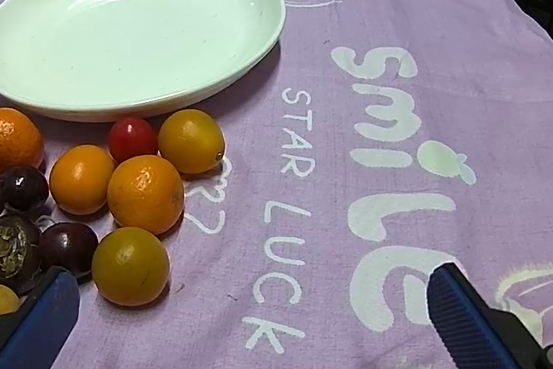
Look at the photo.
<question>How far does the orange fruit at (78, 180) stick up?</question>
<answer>Around 0.029 m.</answer>
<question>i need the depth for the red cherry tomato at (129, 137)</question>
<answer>Around 0.225 m.</answer>
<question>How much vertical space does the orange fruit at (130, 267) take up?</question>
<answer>Around 0.030 m.</answer>
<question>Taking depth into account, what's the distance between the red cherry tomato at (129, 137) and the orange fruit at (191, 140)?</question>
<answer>Around 0.035 m.</answer>
